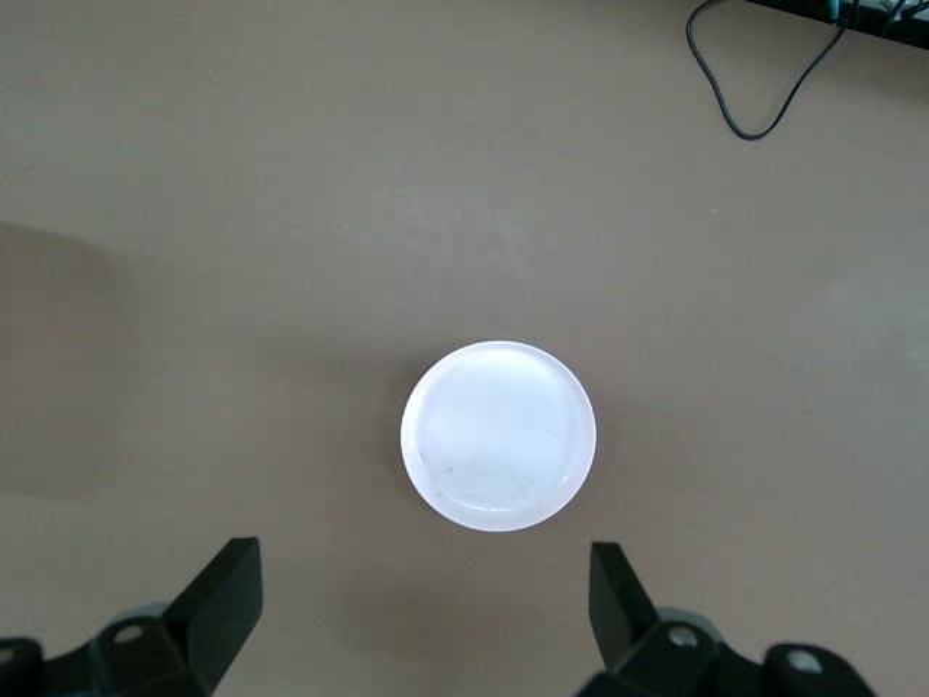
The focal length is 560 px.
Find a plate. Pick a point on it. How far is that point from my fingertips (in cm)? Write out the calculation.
Where the fingertips would meet: pixel (431, 555), depth ≈ 16.4 cm
Plate: pixel (498, 429), depth ≈ 54.3 cm
Forward = object depth − fingertip depth = 54.3 − 16.4 = 37.9 cm
Right of the fingertips ≈ 4.0 cm
Down from the fingertips ≈ 1.6 cm
Straight-line distance = √(forward² + right² + down²) = √(37.9² + 4.0² + 1.6²) = 38.1 cm
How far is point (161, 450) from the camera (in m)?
0.546
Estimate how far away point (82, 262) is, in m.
0.527
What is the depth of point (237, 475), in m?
0.550
